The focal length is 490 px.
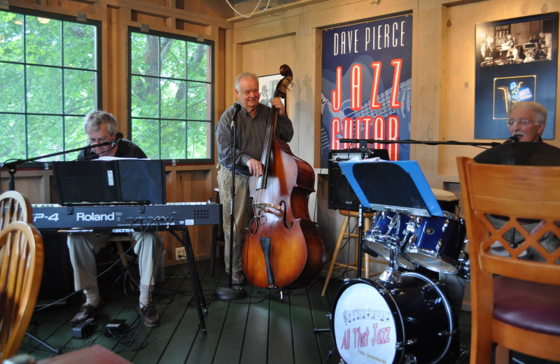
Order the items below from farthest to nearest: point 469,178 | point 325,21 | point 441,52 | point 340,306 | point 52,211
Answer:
point 325,21 → point 441,52 → point 52,211 → point 340,306 → point 469,178

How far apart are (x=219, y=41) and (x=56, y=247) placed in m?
2.66

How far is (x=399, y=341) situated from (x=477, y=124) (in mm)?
1921

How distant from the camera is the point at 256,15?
480cm

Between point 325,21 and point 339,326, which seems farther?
point 325,21

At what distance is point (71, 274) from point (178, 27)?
2568 millimetres

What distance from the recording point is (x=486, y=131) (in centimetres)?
339

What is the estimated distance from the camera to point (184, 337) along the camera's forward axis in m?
2.93

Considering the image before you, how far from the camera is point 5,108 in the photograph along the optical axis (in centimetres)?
380

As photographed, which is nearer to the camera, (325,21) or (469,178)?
(469,178)

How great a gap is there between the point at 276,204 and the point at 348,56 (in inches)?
63.6

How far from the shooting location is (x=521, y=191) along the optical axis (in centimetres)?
135

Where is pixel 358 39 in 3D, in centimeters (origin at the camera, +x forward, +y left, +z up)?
(411, -66, 120)

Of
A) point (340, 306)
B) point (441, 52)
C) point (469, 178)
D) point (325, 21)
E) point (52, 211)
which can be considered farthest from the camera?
point (325, 21)

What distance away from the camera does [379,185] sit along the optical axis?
237 centimetres

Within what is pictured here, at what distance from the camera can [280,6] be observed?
4551mm

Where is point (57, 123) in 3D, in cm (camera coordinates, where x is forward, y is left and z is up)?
(406, 185, 49)

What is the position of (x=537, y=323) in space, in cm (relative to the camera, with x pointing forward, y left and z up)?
(143, -75, -41)

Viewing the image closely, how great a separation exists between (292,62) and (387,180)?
8.34 ft

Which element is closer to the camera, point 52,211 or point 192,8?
point 52,211

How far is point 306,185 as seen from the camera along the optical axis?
3.38m

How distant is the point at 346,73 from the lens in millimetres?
4191

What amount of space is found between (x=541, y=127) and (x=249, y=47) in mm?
3046
